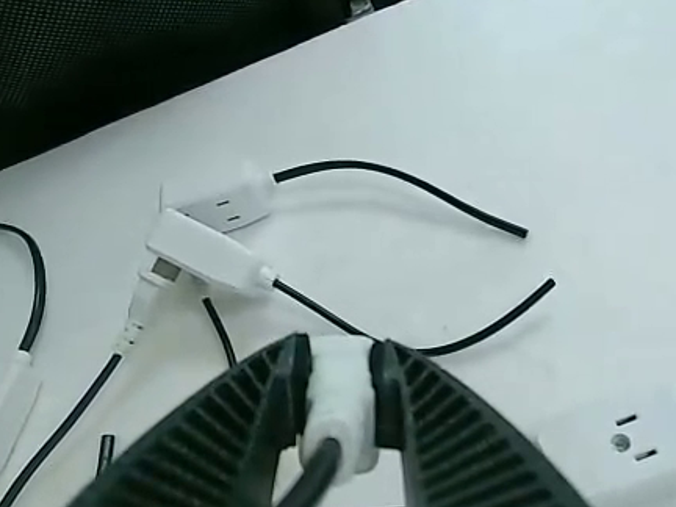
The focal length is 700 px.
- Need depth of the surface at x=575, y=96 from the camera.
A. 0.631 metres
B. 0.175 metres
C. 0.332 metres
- C
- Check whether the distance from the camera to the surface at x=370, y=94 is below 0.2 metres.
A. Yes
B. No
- B
